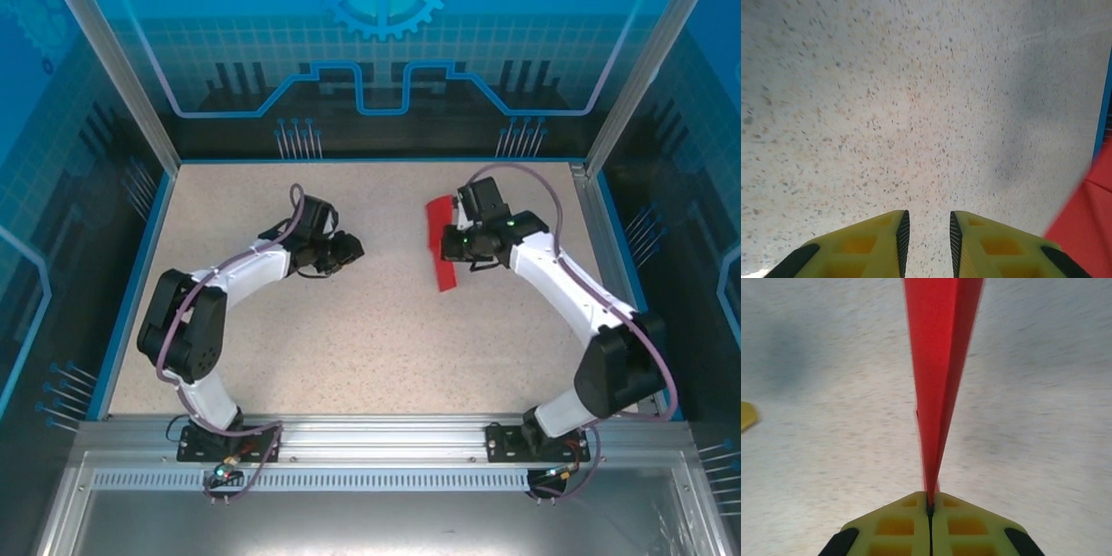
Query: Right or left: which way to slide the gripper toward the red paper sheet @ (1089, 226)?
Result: right
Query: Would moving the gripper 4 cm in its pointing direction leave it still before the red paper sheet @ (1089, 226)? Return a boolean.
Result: true
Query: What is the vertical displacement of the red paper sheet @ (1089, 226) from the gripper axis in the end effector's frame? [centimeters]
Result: down by 8.2 cm
